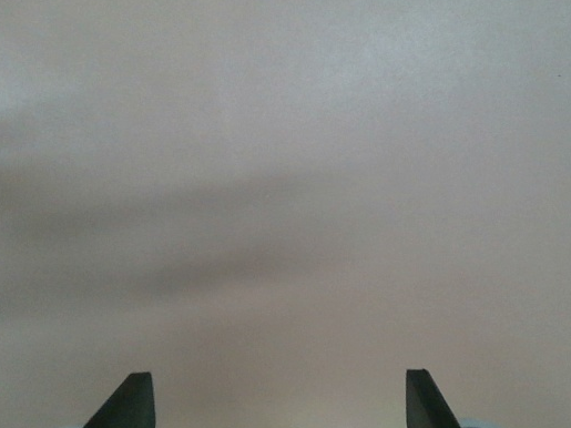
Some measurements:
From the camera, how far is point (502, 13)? ~52.0 centimeters
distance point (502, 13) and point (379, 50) ~15.8 centimeters
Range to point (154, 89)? ~57.7 centimeters
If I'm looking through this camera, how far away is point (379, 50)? ~54.2 centimeters
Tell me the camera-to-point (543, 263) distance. ~59.2 centimeters
